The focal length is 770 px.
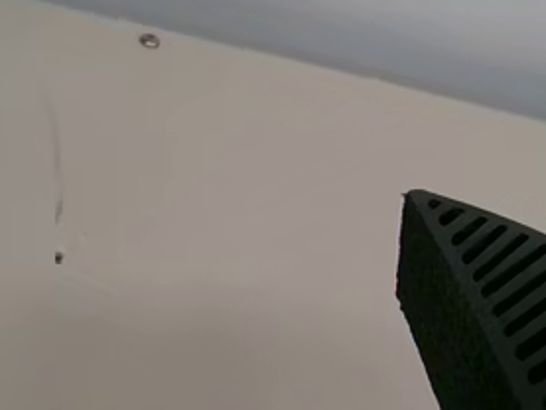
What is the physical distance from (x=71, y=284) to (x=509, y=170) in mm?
338

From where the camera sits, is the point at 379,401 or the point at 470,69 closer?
the point at 379,401

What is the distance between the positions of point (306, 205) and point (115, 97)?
5.24 inches

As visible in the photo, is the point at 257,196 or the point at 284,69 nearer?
the point at 257,196

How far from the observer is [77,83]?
18.21 inches

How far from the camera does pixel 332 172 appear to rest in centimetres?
49.1

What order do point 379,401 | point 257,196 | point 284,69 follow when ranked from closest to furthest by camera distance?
point 379,401
point 257,196
point 284,69

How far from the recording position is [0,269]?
35.4 centimetres

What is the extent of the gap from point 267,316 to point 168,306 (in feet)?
0.17

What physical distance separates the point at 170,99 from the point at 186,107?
11mm

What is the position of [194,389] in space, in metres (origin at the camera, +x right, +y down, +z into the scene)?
(-0.036, 0.084, 0.347)

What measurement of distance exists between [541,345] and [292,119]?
42.4cm

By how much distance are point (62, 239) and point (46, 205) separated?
0.075ft

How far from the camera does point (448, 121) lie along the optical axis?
57.9 centimetres

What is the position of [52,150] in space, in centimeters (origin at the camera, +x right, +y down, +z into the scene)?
(-12.1, -3.0, 41.7)

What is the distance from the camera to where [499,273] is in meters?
0.11

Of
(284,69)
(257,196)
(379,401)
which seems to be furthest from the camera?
(284,69)

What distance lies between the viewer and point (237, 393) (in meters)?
0.35

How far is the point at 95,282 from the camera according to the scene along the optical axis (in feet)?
1.21

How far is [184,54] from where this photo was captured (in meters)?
0.52

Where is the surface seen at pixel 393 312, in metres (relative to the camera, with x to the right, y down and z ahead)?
(0.066, 0.059, 0.425)

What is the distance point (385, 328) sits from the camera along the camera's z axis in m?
0.41

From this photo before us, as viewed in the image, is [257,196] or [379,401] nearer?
[379,401]
